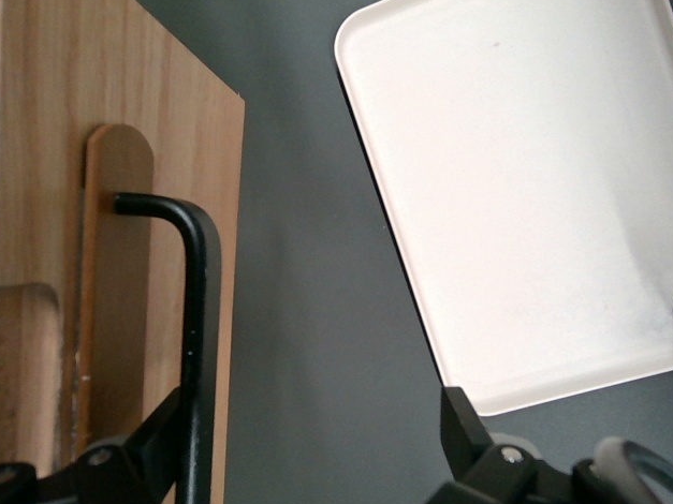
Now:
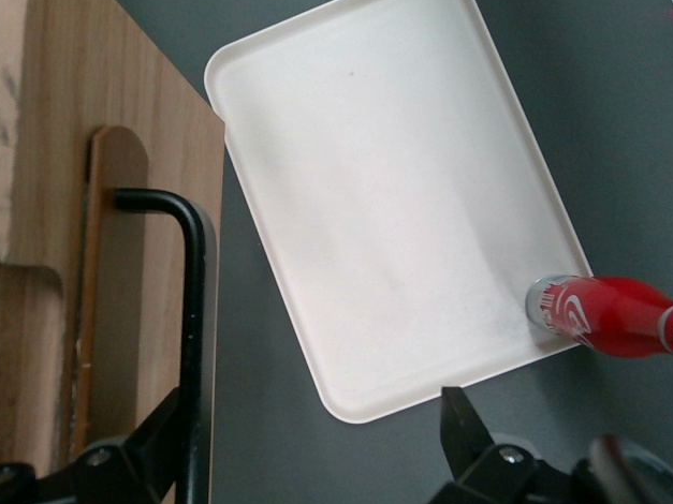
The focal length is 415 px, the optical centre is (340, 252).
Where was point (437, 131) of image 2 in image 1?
[590, 112]
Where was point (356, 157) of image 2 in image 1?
[497, 138]
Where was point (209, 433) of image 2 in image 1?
on the gripper
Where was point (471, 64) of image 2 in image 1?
[639, 36]
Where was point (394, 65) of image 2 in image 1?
[547, 36]
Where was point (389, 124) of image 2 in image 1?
[536, 103]
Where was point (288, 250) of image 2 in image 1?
[417, 235]
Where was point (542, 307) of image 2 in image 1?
out of view
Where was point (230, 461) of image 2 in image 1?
[345, 442]
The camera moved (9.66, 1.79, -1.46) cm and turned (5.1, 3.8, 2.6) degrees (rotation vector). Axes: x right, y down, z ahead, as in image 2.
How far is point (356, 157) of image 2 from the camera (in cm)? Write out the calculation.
In image 1: (497, 138)
Lens distortion: small
Without the rotation = (497, 138) rotated by (-5.1, -3.8, -2.6) degrees = (459, 173)
Shift in x = 459 - 356 = 103 px
Pixels from centre = 459 - 340 = 119 px
Depth = (focal length × move right - pixels from centre × move ahead) / shift = (415 × 9.66 - 119 × (-1.46)) / 103 = (4008.9 - (-173.74)) / 103 = 4182.64 / 103 = 40.6 cm
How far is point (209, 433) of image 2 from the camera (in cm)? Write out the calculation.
In image 1: it moves with the camera, so can't triangulate
Estimated depth ≈ 12.6 cm
